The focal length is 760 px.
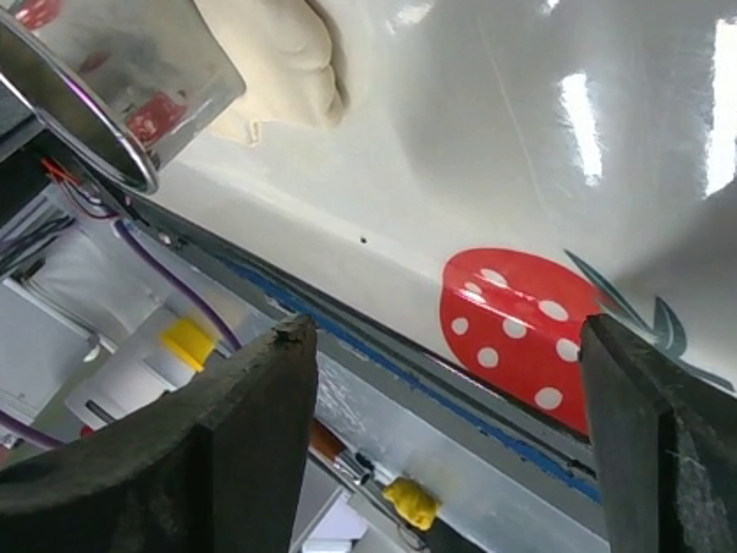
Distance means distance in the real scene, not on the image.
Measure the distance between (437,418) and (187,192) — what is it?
0.150 meters

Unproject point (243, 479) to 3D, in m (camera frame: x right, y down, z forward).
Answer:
(-0.015, 0.026, 0.100)

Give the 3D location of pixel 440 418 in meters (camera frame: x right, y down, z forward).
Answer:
(0.034, 0.064, 0.350)

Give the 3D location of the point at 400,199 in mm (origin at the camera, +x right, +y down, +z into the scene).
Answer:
(8, -19, 184)

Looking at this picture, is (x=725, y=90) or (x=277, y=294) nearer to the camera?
(x=725, y=90)

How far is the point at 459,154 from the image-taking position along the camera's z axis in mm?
146

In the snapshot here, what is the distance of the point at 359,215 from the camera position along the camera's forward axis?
0.213 metres

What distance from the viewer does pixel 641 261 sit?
0.432 ft

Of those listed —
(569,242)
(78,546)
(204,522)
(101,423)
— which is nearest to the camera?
(78,546)

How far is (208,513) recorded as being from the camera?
0.285 ft

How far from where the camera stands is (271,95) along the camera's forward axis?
169mm

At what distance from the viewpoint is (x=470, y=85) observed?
0.125 meters

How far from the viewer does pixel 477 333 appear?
8.21 inches

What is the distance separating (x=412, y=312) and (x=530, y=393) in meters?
0.044

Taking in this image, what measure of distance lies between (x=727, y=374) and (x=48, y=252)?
2.981 feet

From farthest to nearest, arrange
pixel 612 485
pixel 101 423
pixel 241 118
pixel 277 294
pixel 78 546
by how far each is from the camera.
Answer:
1. pixel 101 423
2. pixel 277 294
3. pixel 241 118
4. pixel 612 485
5. pixel 78 546

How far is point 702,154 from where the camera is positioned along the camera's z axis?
0.325 ft

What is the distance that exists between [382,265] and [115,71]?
9.8cm

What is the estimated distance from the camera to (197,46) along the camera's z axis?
161mm

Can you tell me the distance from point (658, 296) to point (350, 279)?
0.134 meters

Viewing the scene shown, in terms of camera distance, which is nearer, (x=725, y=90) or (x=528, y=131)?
(x=725, y=90)

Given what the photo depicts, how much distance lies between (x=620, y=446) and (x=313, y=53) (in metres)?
0.087

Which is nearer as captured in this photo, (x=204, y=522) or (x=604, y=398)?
(x=204, y=522)
